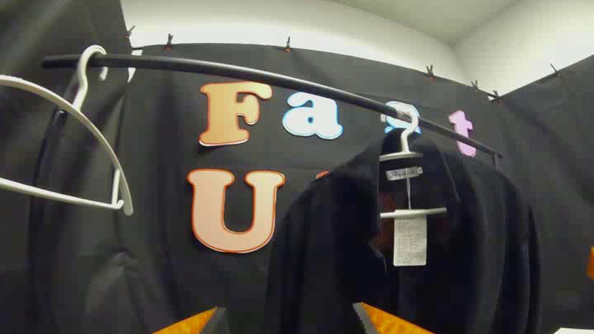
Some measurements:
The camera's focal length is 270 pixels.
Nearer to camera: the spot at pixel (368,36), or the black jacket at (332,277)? The black jacket at (332,277).
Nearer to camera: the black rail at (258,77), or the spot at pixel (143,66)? The spot at pixel (143,66).
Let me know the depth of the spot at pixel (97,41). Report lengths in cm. 61 cm.
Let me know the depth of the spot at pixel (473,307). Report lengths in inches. 10 in.
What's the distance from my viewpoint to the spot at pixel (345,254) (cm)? 34 cm.
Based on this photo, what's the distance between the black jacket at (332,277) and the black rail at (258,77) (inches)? 12 in.
